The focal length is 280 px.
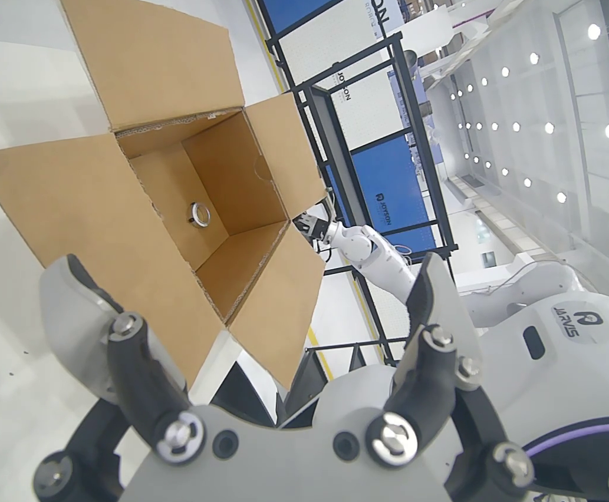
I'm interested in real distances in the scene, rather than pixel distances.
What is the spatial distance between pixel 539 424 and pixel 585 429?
0.171 feet

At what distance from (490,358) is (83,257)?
22.86 inches

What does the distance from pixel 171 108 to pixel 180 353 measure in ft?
0.854

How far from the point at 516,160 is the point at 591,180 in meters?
1.433

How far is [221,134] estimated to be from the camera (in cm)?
51.8

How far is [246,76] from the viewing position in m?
2.383

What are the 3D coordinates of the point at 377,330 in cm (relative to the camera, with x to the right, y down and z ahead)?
(94.6, 103.5, 372.7)

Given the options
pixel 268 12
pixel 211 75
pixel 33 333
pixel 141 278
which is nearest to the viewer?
pixel 141 278

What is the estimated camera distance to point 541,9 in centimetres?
358.2

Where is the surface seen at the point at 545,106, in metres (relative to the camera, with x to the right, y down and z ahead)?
(3.603, -2.145, 4.123)

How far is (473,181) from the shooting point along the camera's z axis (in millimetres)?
5956

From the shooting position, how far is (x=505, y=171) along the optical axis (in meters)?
5.382

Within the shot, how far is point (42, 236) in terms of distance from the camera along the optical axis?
15.6 centimetres

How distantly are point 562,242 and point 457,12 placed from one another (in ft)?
12.411

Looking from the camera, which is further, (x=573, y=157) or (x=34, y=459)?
(x=573, y=157)

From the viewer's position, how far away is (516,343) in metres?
0.461

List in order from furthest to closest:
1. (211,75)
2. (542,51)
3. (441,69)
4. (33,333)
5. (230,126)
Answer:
(441,69) > (542,51) > (230,126) > (211,75) > (33,333)

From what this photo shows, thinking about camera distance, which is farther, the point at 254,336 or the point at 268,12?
the point at 268,12

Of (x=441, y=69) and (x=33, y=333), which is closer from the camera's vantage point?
(x=33, y=333)

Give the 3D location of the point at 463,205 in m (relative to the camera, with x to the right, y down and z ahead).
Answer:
(3.131, -0.903, 5.666)

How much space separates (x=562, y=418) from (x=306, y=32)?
3.462m

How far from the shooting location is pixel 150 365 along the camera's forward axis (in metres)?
0.073

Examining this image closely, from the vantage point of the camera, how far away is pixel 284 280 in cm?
45.9
